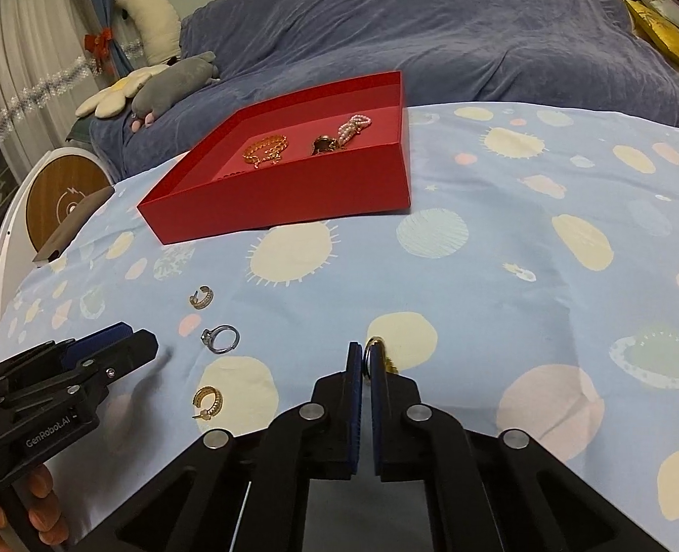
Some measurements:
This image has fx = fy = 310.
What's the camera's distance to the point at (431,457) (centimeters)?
The depth is 6.3 centimeters.

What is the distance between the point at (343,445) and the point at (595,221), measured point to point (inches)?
It comes to 8.3 inches.

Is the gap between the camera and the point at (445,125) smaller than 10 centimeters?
no

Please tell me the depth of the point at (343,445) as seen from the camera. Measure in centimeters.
Somewhere near 7.2 centimeters.

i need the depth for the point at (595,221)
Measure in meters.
Roughly 0.158 meters from the viewpoint.

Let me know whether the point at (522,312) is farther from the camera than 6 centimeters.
yes

